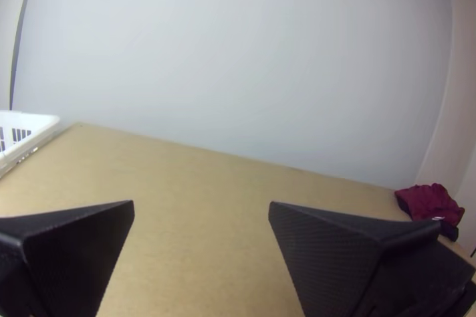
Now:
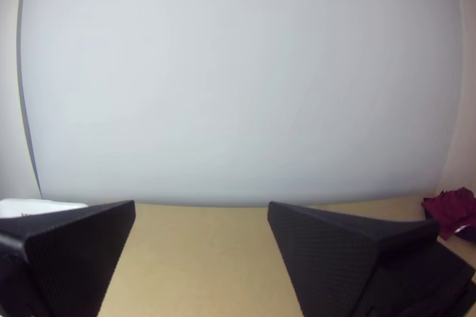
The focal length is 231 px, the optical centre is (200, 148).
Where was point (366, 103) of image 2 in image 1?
[347, 81]
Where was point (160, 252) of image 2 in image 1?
[121, 162]
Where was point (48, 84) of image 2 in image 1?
[49, 4]
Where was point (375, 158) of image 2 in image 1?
[350, 139]
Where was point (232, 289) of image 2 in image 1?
[199, 206]
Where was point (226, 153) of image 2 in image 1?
[205, 96]
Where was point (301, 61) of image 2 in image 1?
[291, 26]
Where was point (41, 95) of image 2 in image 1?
[39, 15]
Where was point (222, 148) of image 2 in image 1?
[203, 89]
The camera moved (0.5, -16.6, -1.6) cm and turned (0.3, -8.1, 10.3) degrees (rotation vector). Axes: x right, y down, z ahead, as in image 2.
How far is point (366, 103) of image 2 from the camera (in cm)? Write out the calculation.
Match in image 1: (347, 81)
Lens distortion: too large to triangulate
Depth ≈ 56.6 cm
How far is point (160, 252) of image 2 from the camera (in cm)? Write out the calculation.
Match in image 1: (121, 162)
Lens distortion: too large to triangulate
Depth ≈ 43.8 cm
